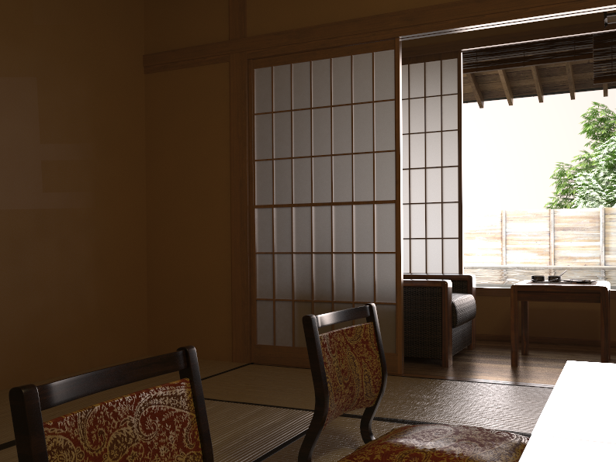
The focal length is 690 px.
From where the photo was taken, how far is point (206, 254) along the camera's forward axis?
4.50m

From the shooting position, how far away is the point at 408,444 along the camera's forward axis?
2.04 meters

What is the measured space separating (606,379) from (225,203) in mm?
2854

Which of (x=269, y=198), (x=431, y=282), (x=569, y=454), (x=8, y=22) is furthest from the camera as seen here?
(x=269, y=198)

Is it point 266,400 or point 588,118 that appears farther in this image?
point 588,118

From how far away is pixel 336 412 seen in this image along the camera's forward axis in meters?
2.20

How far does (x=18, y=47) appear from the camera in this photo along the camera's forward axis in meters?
3.72

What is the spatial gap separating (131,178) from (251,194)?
85cm

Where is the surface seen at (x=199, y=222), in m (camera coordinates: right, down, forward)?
(-0.72, -0.06, 4.53)

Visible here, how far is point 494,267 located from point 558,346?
5.77 m

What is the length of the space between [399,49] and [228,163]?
4.20 ft

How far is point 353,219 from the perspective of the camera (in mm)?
4100

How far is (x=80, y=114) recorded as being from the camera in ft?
13.6

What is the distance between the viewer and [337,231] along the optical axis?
306 inches

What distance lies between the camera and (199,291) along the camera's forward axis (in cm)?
452

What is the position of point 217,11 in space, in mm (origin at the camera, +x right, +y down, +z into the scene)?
(-588, -1427, 4484)

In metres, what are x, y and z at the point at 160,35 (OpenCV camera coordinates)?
(-1.00, -1.33, 4.67)

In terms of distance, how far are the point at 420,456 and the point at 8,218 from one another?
2.66 metres

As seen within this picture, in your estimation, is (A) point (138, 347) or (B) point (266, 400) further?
(A) point (138, 347)

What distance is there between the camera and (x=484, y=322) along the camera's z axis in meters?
5.41

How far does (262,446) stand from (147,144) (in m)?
2.72

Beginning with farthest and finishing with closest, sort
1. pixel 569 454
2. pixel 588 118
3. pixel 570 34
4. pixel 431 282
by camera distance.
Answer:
1. pixel 588 118
2. pixel 570 34
3. pixel 431 282
4. pixel 569 454
